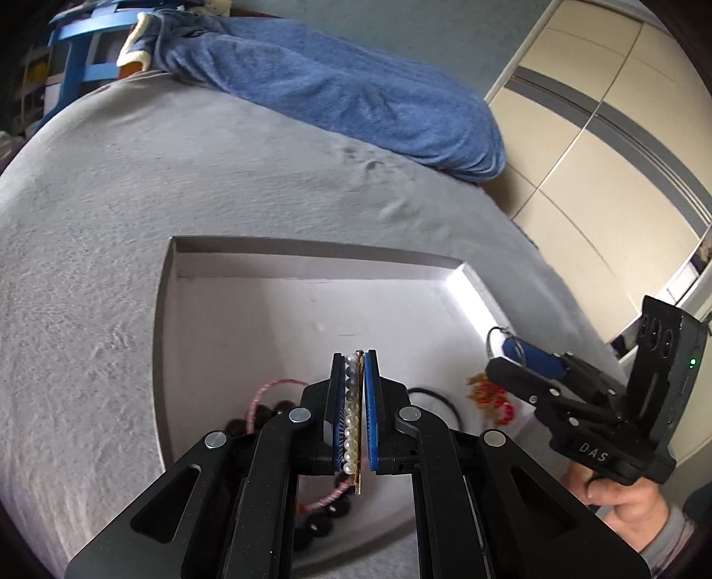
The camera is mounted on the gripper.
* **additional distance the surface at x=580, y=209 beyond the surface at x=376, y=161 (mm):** 439
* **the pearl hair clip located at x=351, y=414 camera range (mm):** 92
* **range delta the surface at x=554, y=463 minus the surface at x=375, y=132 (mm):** -536
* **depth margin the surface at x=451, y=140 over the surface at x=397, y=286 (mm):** 514
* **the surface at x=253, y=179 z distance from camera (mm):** 297
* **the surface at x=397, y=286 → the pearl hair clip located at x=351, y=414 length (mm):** 186
